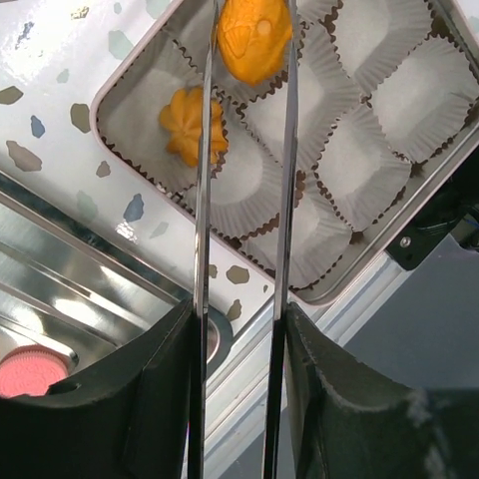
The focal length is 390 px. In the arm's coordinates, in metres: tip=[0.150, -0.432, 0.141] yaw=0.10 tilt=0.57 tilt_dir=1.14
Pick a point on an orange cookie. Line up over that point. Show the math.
Orange cookie: at (252, 34)
Spot straight below the gripper: (189, 217)
Error right in the picture: about 0.026 m
Error up in the picture: about 0.102 m
Picture right, in the arm's axes = (cos(yaw), sin(yaw)) = (cos(0.10), sin(0.10)) = (0.995, 0.100)
Picture up, in the arm's axes = (-sin(yaw), cos(yaw)) = (-0.100, 0.995)
Move = error right * picture right + error up * picture up = 0.026 * (0.995, 0.100) + 0.102 * (-0.100, 0.995) = (0.016, 0.104) m
Target = tip + move = (0.150, -0.432) + (0.016, 0.104) = (0.166, -0.328) m
Length of the move = sqrt(0.016^2 + 0.104^2) = 0.105 m
Lined up already (within 0.02 m)? 0.105 >= 0.02, so no
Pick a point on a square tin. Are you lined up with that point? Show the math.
Square tin: at (477, 72)
Spot straight below the gripper: (189, 217)
Error right in the picture: about 0.176 m
Error up in the picture: about 0.091 m
Picture right, in the arm's axes = (cos(yaw), sin(yaw)) = (cos(0.10), sin(0.10)) = (0.995, 0.100)
Picture up, in the arm's axes = (-sin(yaw), cos(yaw)) = (-0.100, 0.995)
Move = error right * picture right + error up * picture up = 0.176 * (0.995, 0.100) + 0.091 * (-0.100, 0.995) = (0.166, 0.108) m
Target = tip + move = (0.150, -0.432) + (0.166, 0.108) = (0.316, -0.324) m
Length of the move = sqrt(0.166^2 + 0.108^2) = 0.198 m
Lined up (within 0.02 m)? 0.198 >= 0.02, so no
